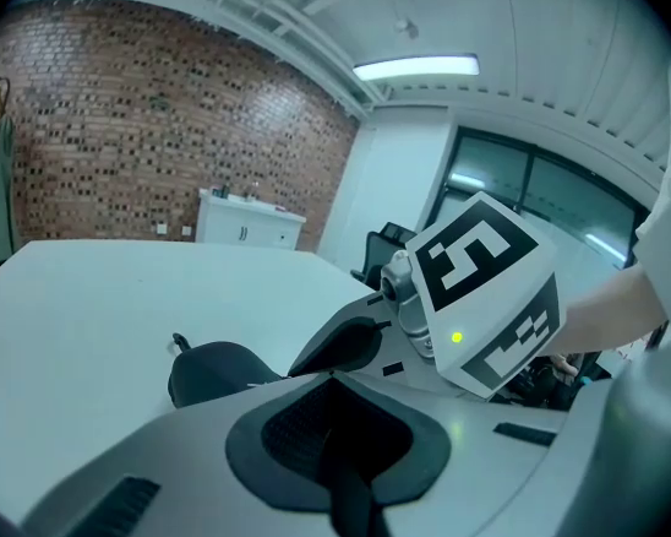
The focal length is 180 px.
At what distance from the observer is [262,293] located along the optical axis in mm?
299

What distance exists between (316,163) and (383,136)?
940 mm

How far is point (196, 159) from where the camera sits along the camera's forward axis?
1287 mm

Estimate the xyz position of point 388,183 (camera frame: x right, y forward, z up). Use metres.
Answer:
(0.637, 2.098, 1.020)

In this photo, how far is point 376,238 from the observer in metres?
1.476

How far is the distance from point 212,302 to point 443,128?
254.9 centimetres

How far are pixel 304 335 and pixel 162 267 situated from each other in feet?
0.888

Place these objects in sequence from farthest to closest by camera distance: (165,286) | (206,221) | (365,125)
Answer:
(365,125) → (206,221) → (165,286)

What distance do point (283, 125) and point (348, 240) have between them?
1.569 m

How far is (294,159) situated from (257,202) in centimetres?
67.2

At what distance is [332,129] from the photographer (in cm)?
210.2

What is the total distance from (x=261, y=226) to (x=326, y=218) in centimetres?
127.3

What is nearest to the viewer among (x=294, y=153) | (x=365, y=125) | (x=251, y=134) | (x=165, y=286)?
(x=165, y=286)

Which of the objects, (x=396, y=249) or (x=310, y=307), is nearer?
(x=310, y=307)

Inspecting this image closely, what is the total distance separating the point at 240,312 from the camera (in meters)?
0.236

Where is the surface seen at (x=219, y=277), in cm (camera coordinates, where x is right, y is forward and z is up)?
(-20.4, 29.4, -1.4)

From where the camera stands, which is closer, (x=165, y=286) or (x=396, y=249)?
(x=165, y=286)

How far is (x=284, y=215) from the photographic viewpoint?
1.698 m

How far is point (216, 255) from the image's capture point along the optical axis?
36.5 cm

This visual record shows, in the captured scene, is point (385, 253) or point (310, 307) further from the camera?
point (385, 253)

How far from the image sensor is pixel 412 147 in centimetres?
189.5

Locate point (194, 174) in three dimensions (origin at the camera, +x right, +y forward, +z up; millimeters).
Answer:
(-1252, 1328, 864)

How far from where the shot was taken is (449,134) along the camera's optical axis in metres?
1.646
